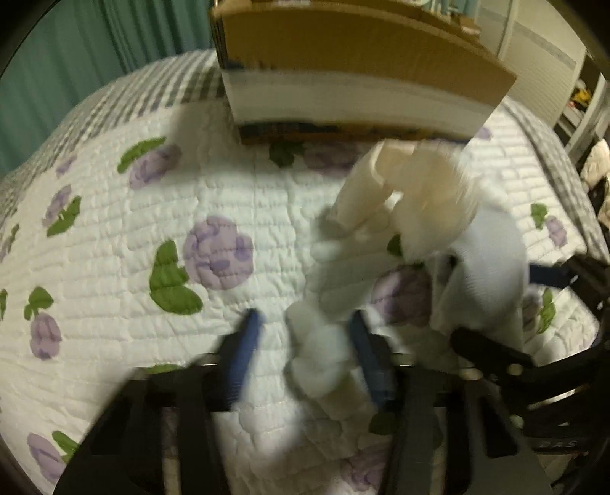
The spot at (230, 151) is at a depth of 15.4 cm.
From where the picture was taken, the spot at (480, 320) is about 9.2 cm away.
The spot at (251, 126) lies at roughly 14.3 cm from the camera.
